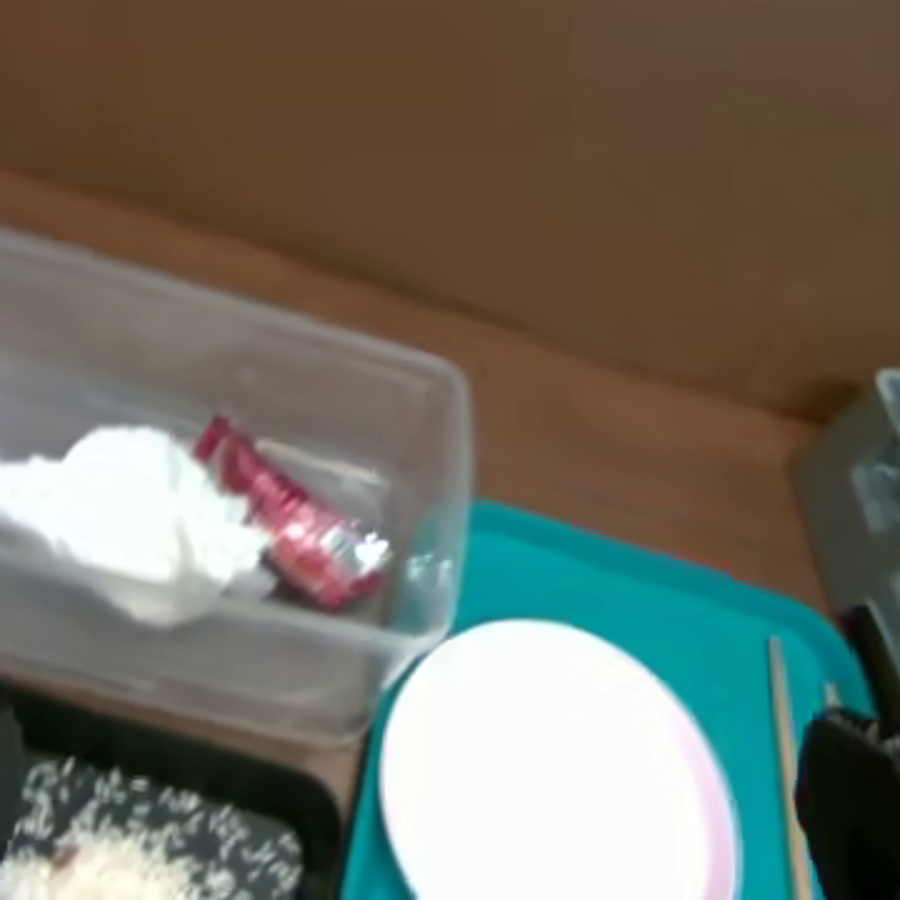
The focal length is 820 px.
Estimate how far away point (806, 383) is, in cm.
68.9
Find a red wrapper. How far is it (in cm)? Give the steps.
Position in the image: (326, 553)
Edge pixels: (192, 451), (374, 588)
Size in the image = √((374 - 192)² + (588 - 451)²) = 228 px
True size ≈ 12.9 cm
Depth = focal length × true size / size in the image = 820 × 12.9 / 228 = 46.4 cm
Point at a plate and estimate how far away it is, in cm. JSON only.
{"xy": [553, 791], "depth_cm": 41.5}
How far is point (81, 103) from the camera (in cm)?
58.1
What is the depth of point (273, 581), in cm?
41.2
